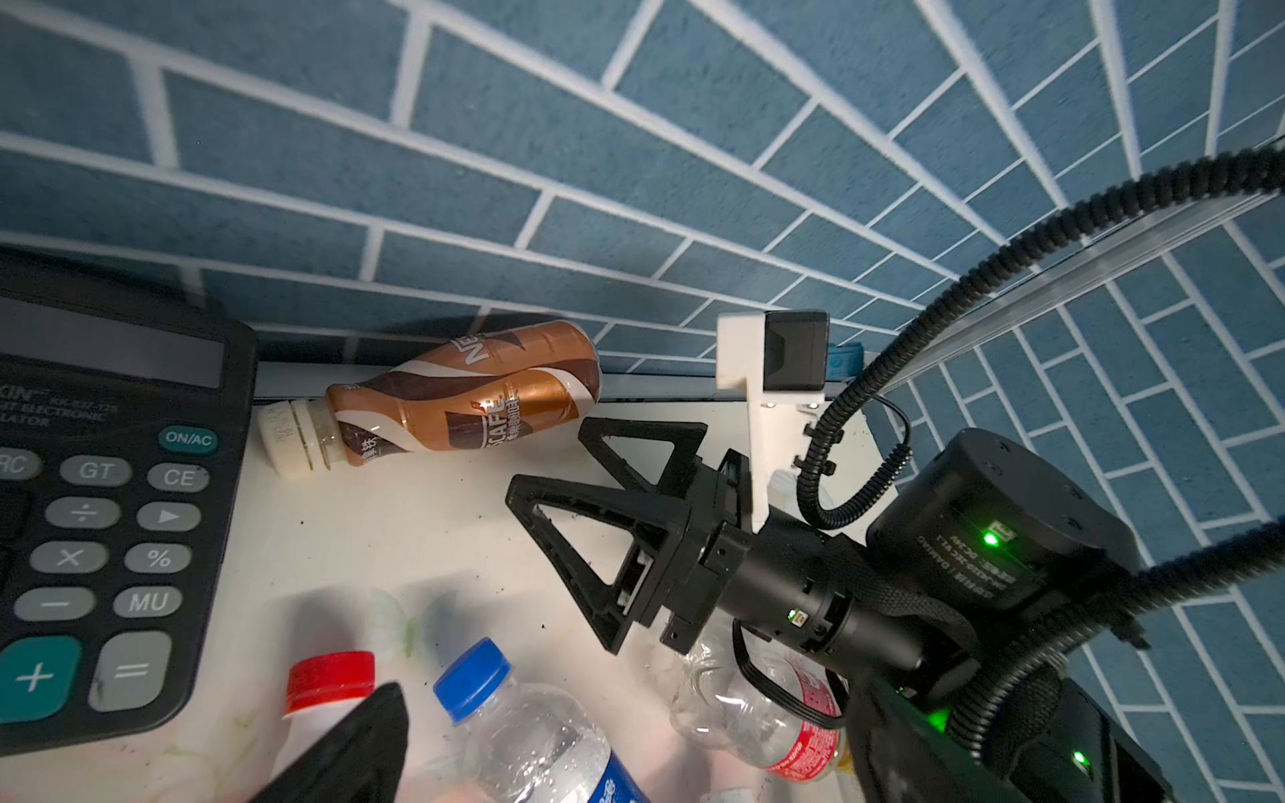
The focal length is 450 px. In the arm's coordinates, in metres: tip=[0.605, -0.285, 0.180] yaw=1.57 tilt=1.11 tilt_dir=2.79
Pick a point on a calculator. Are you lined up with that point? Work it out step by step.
Calculator: pixel (104, 487)
Where the gripper would land if it went straight down: (441, 714)
Offset right in the image ≈ -0.130 m
Offset up in the image ≈ 0.067 m
Image right, in the arm's axes = (cos(yaw), sin(yaw)) = (cos(1.57), sin(1.57)) = (0.001, 1.000)
Image up, in the arm's axes = (-sin(yaw), cos(yaw)) = (-1.000, 0.001)
Move = offset right * image right + offset up * image up = -0.130 * (0.001, 1.000) + 0.067 * (-1.000, 0.001) = (-0.067, -0.130) m
Goal = tip + move = (0.605, -0.285) + (-0.067, -0.130) = (0.538, -0.415) m
Distance to move = sqrt((-0.067)^2 + (-0.130)^2) = 0.146 m
Lined up (within 0.02 m)? 0.146 >= 0.02, so no
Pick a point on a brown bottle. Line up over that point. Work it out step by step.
Brown bottle: pixel (459, 403)
Where the gripper would land if it went straight down: (441, 714)
Offset right in the image ≈ -0.022 m (measured in the arm's xy plane; from this camera angle, the point appears right of the landing spot)
Offset up in the image ≈ 0.125 m
Image right, in the arm's axes = (cos(yaw), sin(yaw)) = (cos(1.57), sin(1.57)) = (0.001, 1.000)
Image up, in the arm's axes = (-sin(yaw), cos(yaw)) = (-1.000, 0.001)
Move = offset right * image right + offset up * image up = -0.022 * (0.001, 1.000) + 0.125 * (-1.000, 0.001) = (-0.125, -0.022) m
Goal = tip + move = (0.605, -0.285) + (-0.125, -0.022) = (0.480, -0.307) m
Distance to move = sqrt((-0.125)^2 + (-0.022)^2) = 0.127 m
Already lined up (within 0.02 m)? 0.127 >= 0.02, so no
